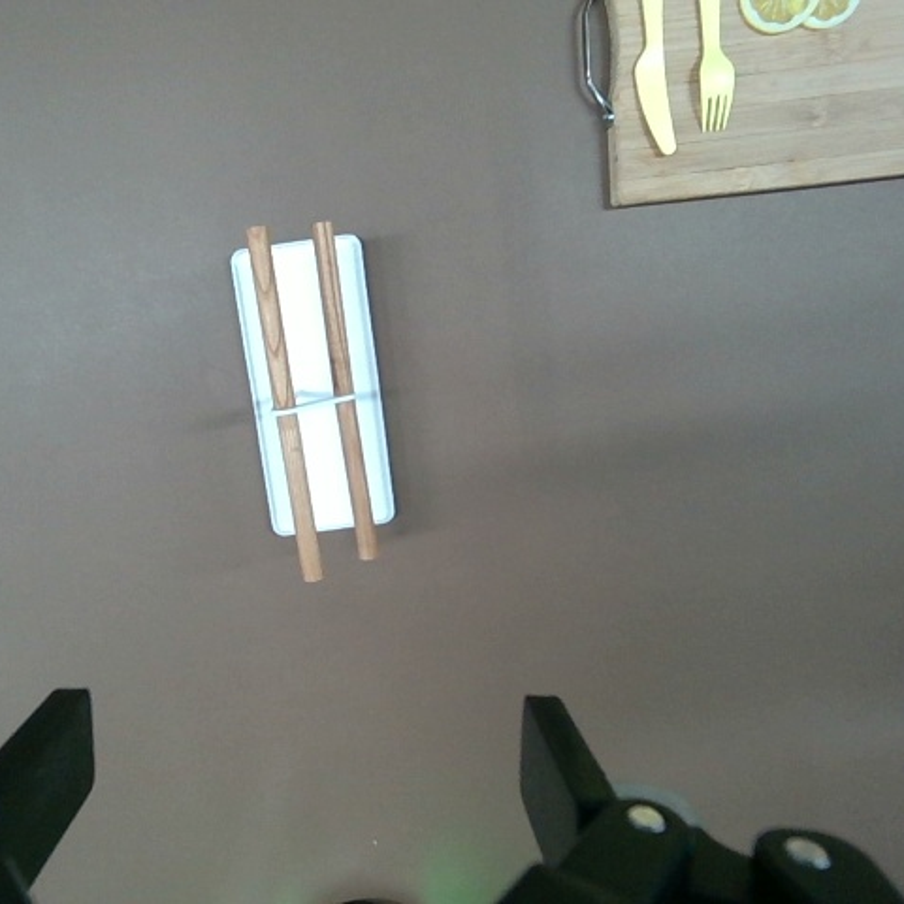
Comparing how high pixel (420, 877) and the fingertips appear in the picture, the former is lower.
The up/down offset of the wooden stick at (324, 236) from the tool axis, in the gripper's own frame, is 18.3 cm up.
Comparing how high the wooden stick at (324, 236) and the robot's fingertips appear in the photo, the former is higher.
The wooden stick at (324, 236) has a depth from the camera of 49.0 cm.
